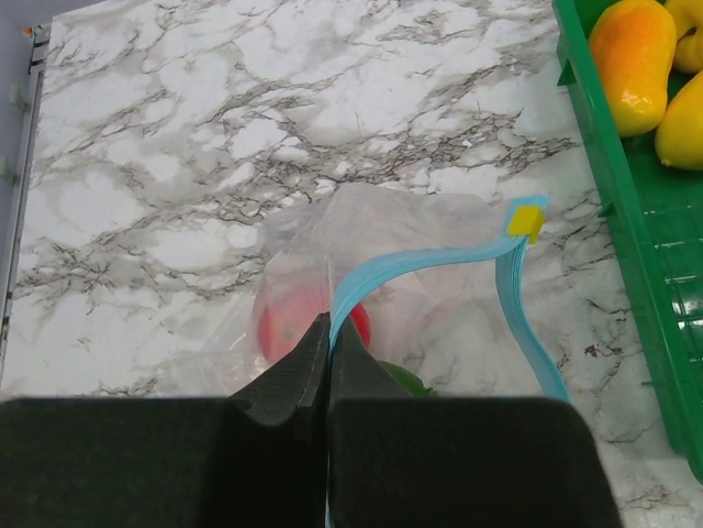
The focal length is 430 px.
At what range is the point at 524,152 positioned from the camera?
365 millimetres

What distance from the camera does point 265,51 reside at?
1.495 ft

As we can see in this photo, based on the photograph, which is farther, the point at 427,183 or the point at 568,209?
the point at 427,183

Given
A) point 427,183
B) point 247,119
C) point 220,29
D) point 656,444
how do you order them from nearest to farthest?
point 656,444 → point 427,183 → point 247,119 → point 220,29

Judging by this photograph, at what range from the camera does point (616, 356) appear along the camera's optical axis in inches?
12.09

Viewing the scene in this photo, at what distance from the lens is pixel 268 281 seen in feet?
1.21

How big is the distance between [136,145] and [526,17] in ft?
1.35

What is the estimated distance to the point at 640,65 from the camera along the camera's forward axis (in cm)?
30.7

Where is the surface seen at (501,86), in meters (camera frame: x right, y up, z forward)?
(0.133, 0.166, 0.388)

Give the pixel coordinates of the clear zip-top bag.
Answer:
(428, 231)

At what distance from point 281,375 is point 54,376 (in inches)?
16.00

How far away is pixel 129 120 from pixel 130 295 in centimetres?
20.1

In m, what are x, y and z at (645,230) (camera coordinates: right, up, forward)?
(0.182, 0.024, 0.268)

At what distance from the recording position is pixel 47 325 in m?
0.41

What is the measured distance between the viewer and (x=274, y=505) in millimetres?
55

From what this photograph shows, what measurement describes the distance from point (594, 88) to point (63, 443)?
0.36 meters

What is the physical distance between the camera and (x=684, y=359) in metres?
0.24

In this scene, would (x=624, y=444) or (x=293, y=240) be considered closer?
(x=624, y=444)
